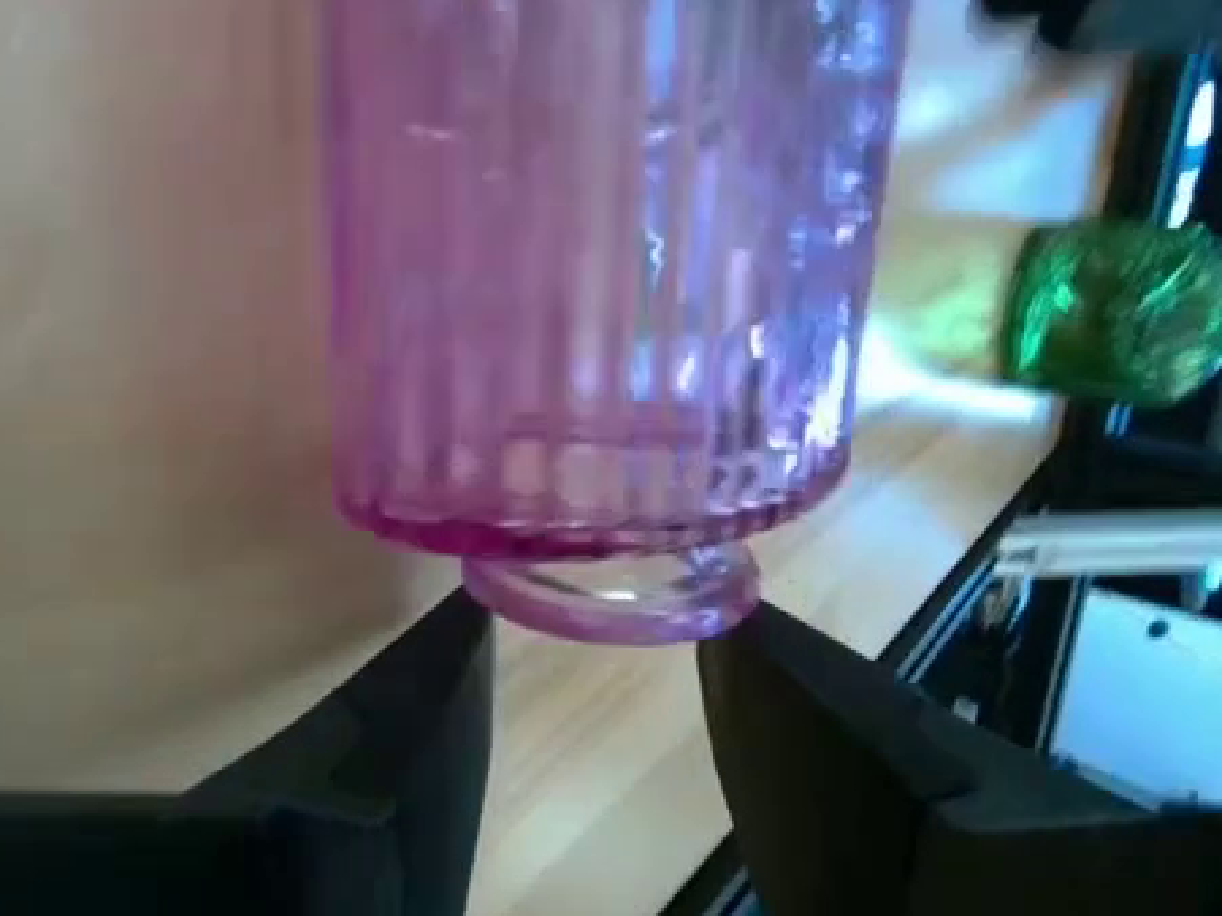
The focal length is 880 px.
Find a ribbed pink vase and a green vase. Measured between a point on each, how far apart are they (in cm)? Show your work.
Ribbed pink vase: at (616, 342), depth ≈ 8.9 cm
Green vase: at (1133, 310), depth ≈ 30.5 cm
Offset across the image ≈ 21.2 cm
Depth offset = 30.5 - 8.9 = 21.6 cm
Straight-line distance = √(offset across the image² + depth offset²) = √(21.2² + 21.6²) = 30.3 cm
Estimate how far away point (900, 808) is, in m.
0.061
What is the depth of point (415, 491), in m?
0.094
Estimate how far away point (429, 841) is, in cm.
6.4
